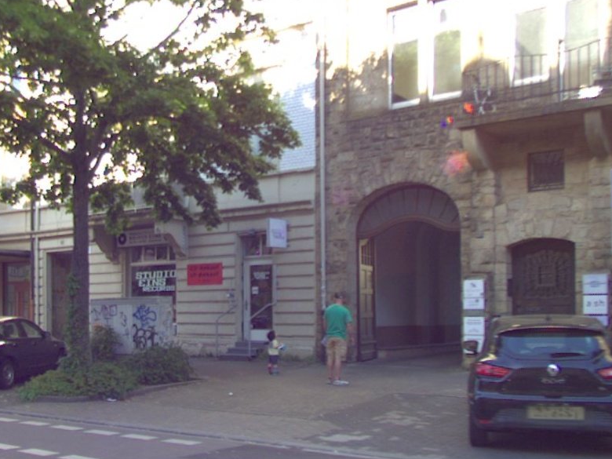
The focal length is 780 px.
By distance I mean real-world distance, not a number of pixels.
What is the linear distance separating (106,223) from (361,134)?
643 cm

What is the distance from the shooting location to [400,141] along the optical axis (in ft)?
61.1

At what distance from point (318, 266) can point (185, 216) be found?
11.4 feet

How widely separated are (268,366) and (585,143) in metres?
7.58

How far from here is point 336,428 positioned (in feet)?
34.5

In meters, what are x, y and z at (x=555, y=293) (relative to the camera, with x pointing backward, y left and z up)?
(-16.79, -4.86, -1.28)

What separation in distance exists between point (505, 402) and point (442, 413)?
3.05 metres

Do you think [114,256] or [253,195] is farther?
[114,256]

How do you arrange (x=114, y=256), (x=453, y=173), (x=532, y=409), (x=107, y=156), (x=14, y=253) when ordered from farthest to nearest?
(x=14, y=253) > (x=114, y=256) > (x=453, y=173) > (x=107, y=156) > (x=532, y=409)

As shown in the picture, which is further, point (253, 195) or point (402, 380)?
point (253, 195)

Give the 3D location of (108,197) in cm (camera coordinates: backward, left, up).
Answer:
(-1819, 465, 76)

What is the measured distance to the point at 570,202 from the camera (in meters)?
16.3

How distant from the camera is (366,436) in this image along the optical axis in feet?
32.4

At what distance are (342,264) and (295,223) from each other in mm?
1609

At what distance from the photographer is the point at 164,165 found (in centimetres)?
1577

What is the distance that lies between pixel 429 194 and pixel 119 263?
30.8 ft

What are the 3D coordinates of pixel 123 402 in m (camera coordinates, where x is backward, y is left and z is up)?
(-13.23, 3.17, -2.94)

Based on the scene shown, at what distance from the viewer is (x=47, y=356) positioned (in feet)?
55.1

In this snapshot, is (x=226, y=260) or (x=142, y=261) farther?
(x=142, y=261)

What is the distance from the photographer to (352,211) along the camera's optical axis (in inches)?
754

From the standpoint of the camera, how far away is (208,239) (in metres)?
21.2

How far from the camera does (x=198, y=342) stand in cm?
2105

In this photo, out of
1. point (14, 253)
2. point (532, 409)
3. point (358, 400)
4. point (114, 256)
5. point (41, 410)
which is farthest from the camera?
point (14, 253)
